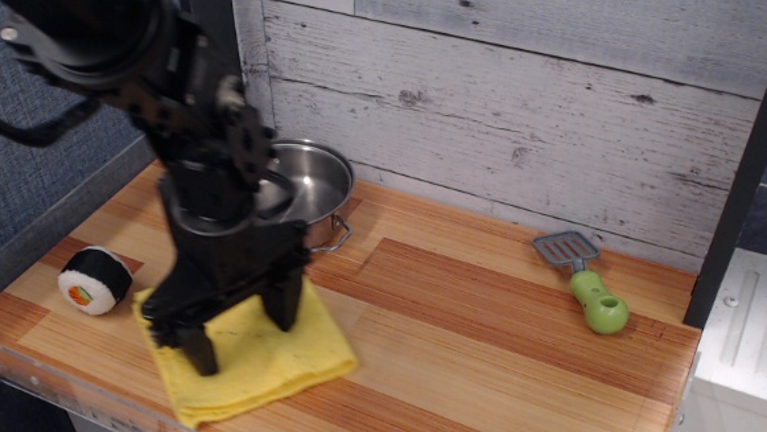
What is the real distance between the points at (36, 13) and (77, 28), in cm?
1.2
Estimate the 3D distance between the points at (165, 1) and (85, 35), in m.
0.027
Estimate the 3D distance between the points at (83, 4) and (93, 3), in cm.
0.4
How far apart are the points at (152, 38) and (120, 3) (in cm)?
1.5
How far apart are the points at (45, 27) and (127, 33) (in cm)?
2.5
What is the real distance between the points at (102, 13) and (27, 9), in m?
0.023
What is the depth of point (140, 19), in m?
0.255
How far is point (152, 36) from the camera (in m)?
0.256
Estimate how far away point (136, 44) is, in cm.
25.4
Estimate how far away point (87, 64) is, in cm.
25.7
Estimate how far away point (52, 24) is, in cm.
24.6
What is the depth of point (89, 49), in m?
0.257
